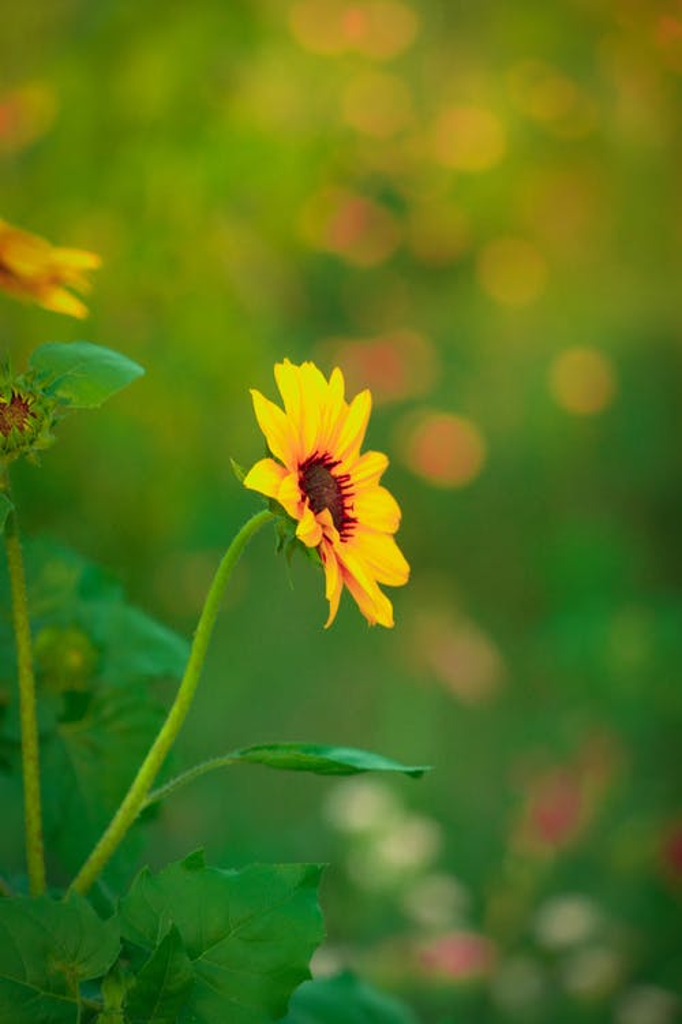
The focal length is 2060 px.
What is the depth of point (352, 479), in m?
0.772
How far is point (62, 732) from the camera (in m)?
0.854
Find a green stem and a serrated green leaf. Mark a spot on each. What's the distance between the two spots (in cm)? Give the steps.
Green stem: pixel (173, 716), depth ≈ 73.2 cm
Serrated green leaf: pixel (323, 759), depth ≈ 72.2 cm
Offset across the image ≈ 5.5 cm
Depth offset = 73.2 - 72.2 = 1.0 cm
Distance = √(offset across the image² + depth offset²) = √(5.5² + 1.0²) = 5.6 cm
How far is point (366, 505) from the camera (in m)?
0.767
